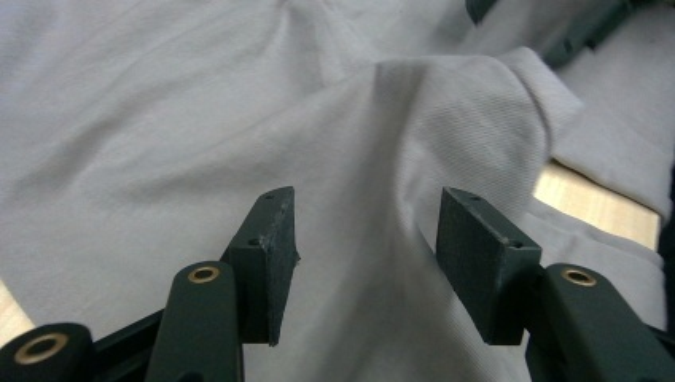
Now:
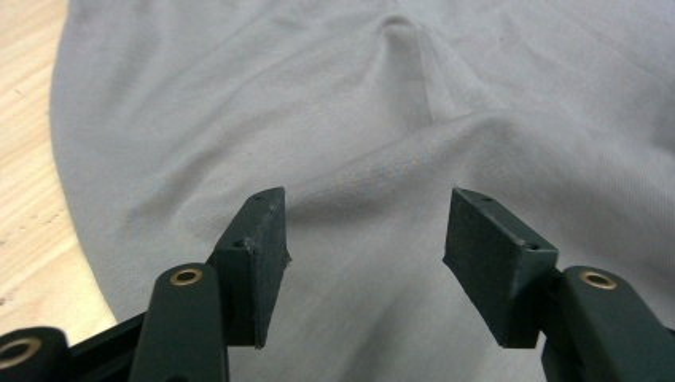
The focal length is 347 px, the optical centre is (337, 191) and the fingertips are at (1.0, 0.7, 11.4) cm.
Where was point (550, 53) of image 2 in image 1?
[443, 24]
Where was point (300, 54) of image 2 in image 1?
[200, 27]
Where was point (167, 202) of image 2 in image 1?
[61, 172]
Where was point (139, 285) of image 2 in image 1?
[27, 253]
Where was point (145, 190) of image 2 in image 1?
[33, 160]
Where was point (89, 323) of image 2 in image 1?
out of view
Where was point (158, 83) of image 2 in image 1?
[52, 57]
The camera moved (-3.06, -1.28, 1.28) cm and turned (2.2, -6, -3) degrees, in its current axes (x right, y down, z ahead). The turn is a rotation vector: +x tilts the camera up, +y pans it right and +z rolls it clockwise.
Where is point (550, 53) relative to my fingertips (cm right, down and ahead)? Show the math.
In image 1: (443, 24)
Lens distortion: small
With the camera's turn undone = (443, 24) rotated by (-2.2, 6, 3) degrees = (491, 41)
Disparity in x = 491 - 550 = -59 px
Pixels from centre = 491 - 337 = 154 px
Depth = (focal length * move right - pixels from centre * move ahead) / disparity = (347 * (-3.06) - 154 * 1.28) / (-59) = (-1061.82 - 197.12) / (-59) = -1258.94 / (-59) = 21.3 cm
Right of the camera ≈ 13.2 cm
Down from the camera ≈ -8.6 cm
From the fingertips = (right, down, depth) - fingertips = (13.2, -8.6, 21.3) - (1.0, 0.7, 11.4) = (12.2, -9.3, 9.9) cm
Would the fingertips close on that exact spot? no
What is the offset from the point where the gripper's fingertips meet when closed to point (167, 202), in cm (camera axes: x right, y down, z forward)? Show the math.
In image 1: (61, 172)
Lens distortion: small
With the camera's turn undone = (61, 172) rotated by (-2.2, 6, 3) degrees = (117, 174)
Disparity in x = 117 - 167 = -50 px
Pixels from centre = 117 - 337 = -220 px
Depth = (focal length * move right - pixels from centre * move ahead) / disparity = (347 * (-3.06) - (-220) * 1.28) / (-50) = (-1061.82 - (-281.6)) / (-50) = -780.22 / (-50) = 15.6 cm
Right of the camera = (x - centre x) * depth / focal length = (167 - 337) * 15.6 / 347 = -7.6 cm
Down from the camera = (y - centre y) * depth / focal length = (202 - 191) * 15.6 / 347 = 0.5 cm
From the fingertips = (right, down, depth) - fingertips = (-7.6, 0.5, 15.6) - (1.0, 0.7, 11.4) = (-8.6, -0.2, 4.2) cm
Would the fingertips close on that exact spot? no
